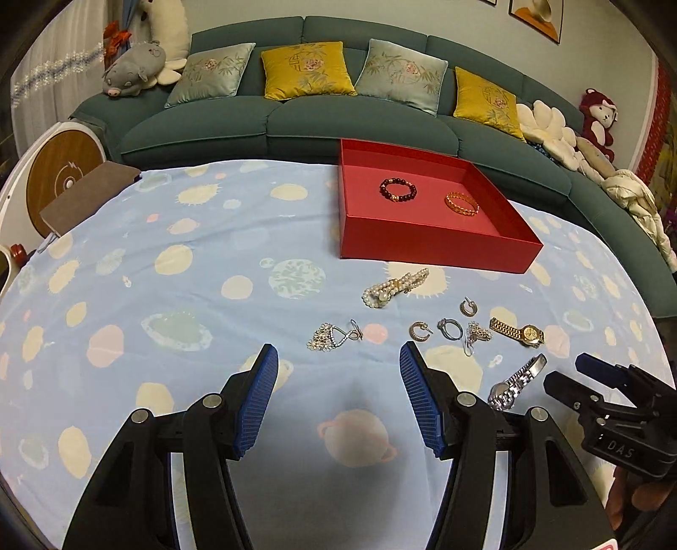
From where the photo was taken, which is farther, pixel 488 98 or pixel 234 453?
pixel 488 98

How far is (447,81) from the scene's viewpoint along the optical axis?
0.992 meters

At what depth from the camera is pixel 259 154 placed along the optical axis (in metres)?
0.839

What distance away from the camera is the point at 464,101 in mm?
970

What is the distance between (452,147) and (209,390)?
1.008m

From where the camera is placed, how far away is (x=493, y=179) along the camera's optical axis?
33.40 inches

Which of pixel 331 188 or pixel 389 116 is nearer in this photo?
pixel 331 188

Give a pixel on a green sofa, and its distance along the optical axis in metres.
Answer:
(296, 122), 0.766 metres

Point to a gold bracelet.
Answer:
(461, 203)

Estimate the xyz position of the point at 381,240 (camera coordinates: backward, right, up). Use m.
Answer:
(-0.239, 0.039, 0.041)

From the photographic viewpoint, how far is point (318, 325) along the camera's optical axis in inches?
8.04

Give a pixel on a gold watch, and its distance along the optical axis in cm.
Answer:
[518,331], 21.3 cm

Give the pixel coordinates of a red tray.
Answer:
(436, 243)

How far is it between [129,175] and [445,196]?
0.572 m

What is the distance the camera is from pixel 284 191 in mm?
336

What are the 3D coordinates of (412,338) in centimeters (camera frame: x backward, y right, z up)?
(-20.4, 5.8, -4.4)

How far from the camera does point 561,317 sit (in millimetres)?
233

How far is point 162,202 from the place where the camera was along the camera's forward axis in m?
0.303

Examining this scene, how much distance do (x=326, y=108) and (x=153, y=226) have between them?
801 mm

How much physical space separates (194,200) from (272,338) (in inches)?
9.61

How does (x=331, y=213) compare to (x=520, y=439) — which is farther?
(x=331, y=213)

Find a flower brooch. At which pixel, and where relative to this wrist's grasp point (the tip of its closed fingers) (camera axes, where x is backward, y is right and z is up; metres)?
[323,336], offset (-0.067, -0.012, -0.005)

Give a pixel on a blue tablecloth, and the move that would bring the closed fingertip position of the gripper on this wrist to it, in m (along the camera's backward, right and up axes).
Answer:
[169, 296], offset (-0.074, -0.156, 0.024)
